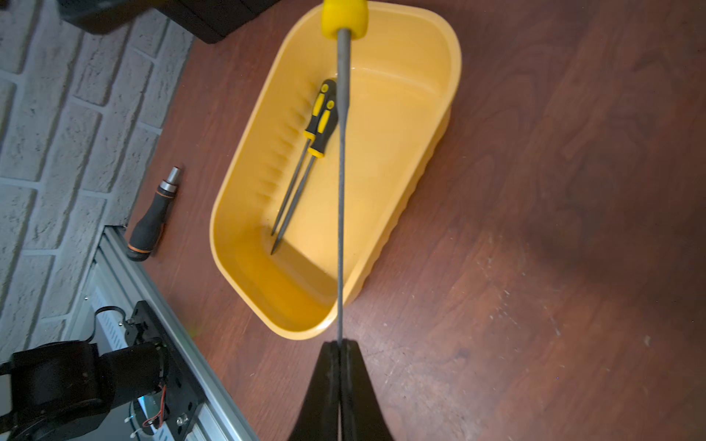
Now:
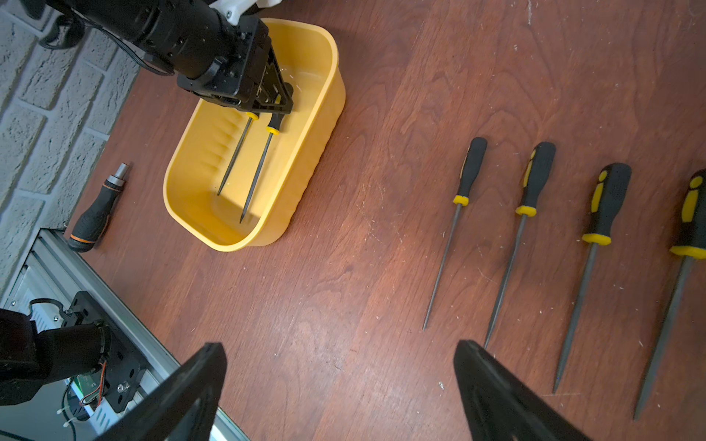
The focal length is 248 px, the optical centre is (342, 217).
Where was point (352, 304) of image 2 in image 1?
[467, 406]
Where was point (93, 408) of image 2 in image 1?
[156, 427]
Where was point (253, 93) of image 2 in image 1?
moved
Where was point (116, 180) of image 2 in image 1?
[168, 186]
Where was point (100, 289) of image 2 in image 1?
[158, 301]
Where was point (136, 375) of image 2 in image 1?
[194, 409]
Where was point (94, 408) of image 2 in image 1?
[157, 427]
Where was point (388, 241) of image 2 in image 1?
[532, 329]
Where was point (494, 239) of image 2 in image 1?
out of view
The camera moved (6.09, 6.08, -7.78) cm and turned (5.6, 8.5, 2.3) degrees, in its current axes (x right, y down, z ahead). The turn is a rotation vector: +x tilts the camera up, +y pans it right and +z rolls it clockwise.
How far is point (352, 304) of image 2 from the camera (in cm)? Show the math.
Same point in image 1: (467, 406)
Lens distortion: small, but non-square pixels can throw off triangulation
Depth ≈ 26.0 cm
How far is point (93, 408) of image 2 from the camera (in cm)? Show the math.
Same point in image 1: (156, 427)
Lens distortion: small, but non-square pixels can throw off triangulation
Depth ≈ 34.1 cm
